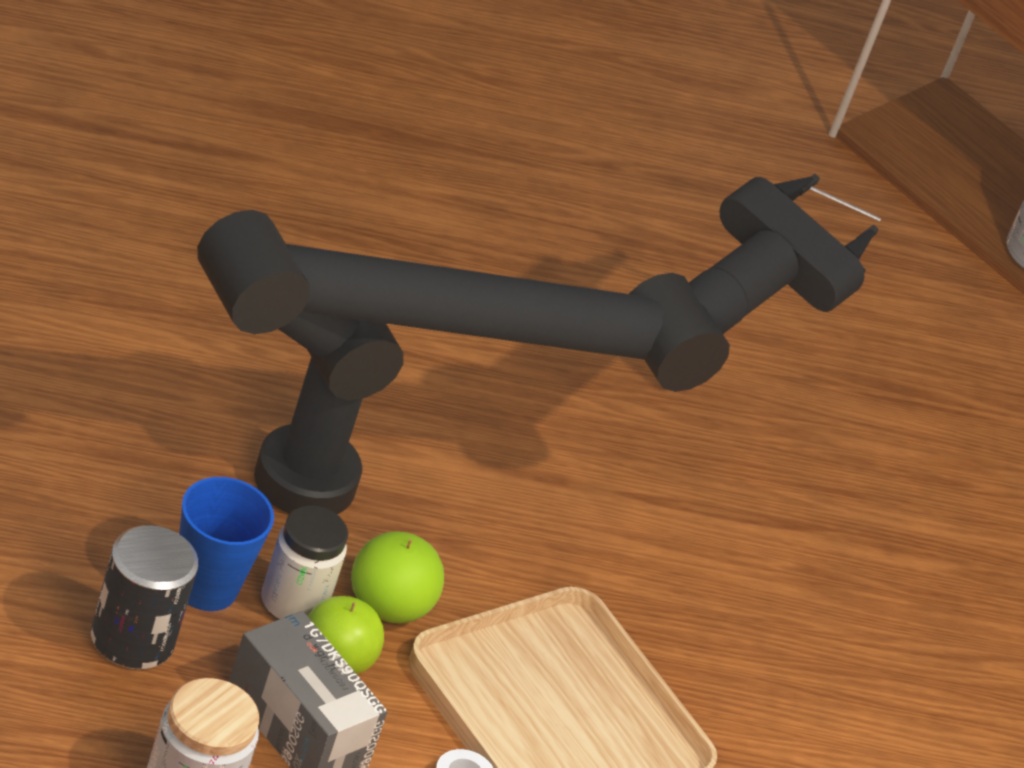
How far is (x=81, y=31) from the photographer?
4019mm

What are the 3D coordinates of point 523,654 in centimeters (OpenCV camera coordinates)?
(1.0, 24.1, 354.0)

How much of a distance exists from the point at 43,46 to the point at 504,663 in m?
0.880

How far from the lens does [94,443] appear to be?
359.9 centimetres

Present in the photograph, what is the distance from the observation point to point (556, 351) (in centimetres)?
385.0

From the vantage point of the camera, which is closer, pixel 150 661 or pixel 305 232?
pixel 150 661

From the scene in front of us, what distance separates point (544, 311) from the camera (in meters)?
3.462

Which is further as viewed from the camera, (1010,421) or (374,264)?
(1010,421)

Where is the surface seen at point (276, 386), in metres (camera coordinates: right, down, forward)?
(-0.221, 0.002, 3.714)

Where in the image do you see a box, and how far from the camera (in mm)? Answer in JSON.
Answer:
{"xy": [307, 696], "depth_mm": 3340}

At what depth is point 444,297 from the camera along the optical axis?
11.237ft

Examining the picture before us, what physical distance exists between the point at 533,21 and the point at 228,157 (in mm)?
449

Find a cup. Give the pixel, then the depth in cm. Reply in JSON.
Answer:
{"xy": [223, 537], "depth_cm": 350.2}

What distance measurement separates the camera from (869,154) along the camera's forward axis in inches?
164.82

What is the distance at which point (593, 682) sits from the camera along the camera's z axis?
353.7 centimetres

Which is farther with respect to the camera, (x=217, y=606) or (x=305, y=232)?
(x=305, y=232)

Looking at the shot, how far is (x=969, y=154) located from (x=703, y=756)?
98.1 cm

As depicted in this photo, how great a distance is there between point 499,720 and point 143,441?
0.430m

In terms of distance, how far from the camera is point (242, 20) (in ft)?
13.447
